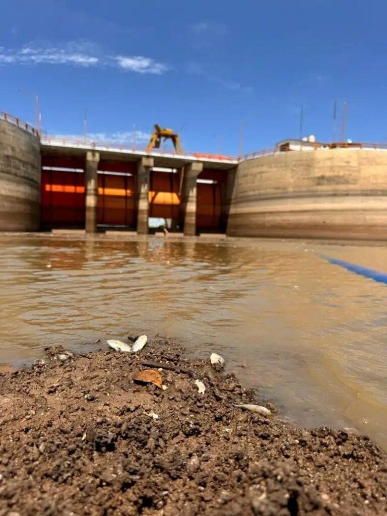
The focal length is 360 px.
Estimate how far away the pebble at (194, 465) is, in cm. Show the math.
Edges: (193, 456), (192, 476)
Real size ≈ 11.4 cm
Size in pixels = √((193 − 192)² + (476 − 456)²) = 20 px
Depth = focal length × real size ÷ size in pixels = 360 × 11.4 ÷ 20 = 205.2 cm
